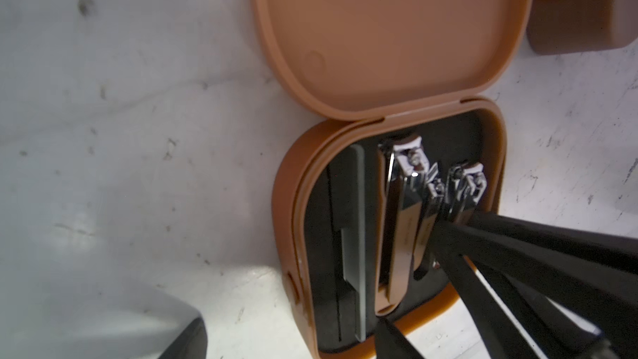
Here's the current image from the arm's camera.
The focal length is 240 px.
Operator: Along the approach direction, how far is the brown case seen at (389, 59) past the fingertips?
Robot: 2.8cm
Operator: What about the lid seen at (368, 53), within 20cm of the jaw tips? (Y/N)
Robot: Y
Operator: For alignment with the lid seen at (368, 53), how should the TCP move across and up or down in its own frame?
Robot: right: 2.4cm, up: 9.2cm
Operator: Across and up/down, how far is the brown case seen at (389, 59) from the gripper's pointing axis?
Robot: right: 3.2cm, up: 9.0cm
